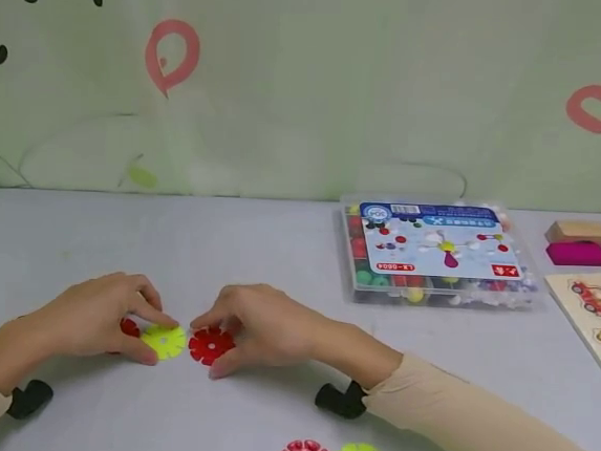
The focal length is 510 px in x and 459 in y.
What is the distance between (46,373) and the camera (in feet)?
1.497

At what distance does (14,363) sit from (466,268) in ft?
1.555

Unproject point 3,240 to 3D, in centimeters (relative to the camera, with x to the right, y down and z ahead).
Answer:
(-37.4, 2.0, 59.9)

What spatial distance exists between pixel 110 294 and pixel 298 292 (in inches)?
8.92

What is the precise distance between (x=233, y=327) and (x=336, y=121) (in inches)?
11.39

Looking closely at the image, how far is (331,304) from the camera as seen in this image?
1.960ft

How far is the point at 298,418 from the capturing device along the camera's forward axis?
1.549 ft

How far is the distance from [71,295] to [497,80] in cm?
51.2

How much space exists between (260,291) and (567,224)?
431 millimetres

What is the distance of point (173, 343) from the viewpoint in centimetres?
52.4

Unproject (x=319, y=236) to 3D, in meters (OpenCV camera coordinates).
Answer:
(0.022, 0.016, 0.654)

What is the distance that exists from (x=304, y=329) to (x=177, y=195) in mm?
334

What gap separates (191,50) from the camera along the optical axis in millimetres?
572

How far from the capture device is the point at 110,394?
0.462m

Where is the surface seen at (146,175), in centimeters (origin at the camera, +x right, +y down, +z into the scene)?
(-20.8, -7.5, 67.1)

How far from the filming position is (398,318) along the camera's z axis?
1.925 ft

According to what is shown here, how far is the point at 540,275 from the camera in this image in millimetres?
631

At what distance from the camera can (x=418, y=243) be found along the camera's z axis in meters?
0.624
